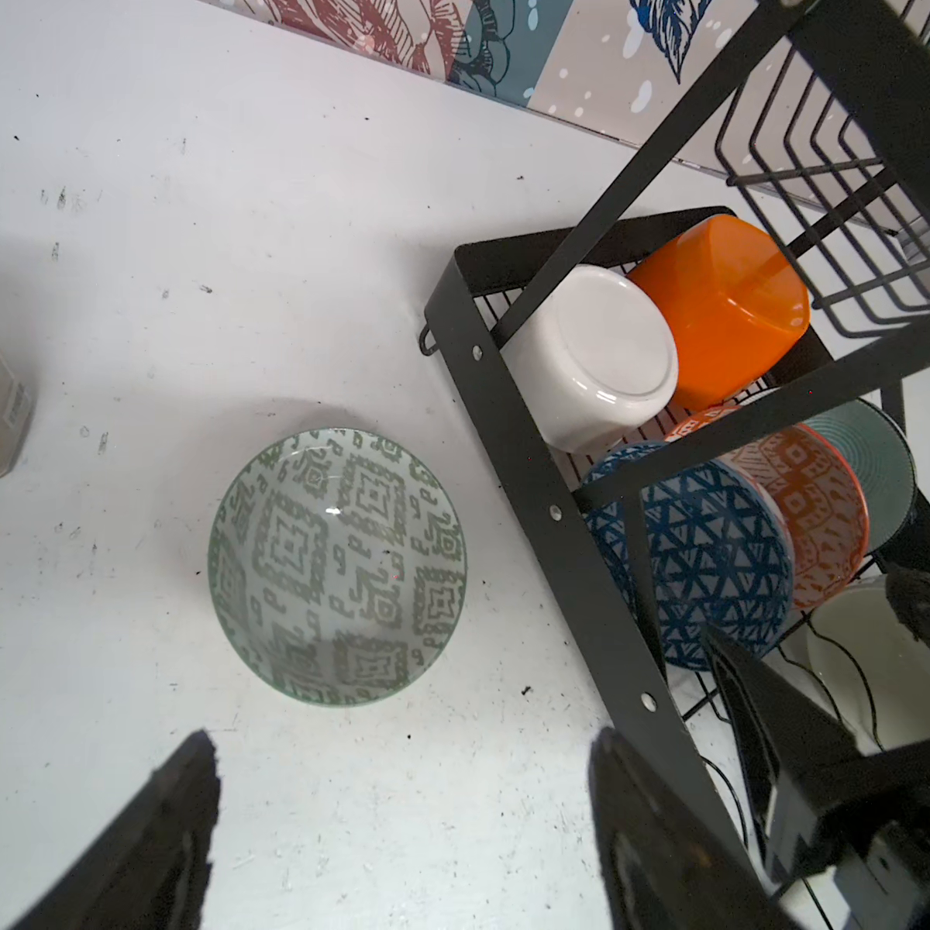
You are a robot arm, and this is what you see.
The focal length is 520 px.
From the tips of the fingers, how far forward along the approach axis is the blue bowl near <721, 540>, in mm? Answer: around 149mm
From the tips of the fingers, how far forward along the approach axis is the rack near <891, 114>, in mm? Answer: around 93mm
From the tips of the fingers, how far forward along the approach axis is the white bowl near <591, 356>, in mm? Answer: around 229mm
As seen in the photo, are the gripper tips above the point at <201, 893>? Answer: yes
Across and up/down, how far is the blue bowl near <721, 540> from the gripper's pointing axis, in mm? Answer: right by 161mm, then down by 63mm
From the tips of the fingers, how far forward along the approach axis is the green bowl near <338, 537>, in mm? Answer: around 176mm
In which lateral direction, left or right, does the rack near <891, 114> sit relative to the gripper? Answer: right
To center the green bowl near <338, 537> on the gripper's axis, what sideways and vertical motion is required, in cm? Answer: left by 3.1cm, then down by 7.9cm
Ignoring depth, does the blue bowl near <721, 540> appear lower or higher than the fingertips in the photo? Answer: higher
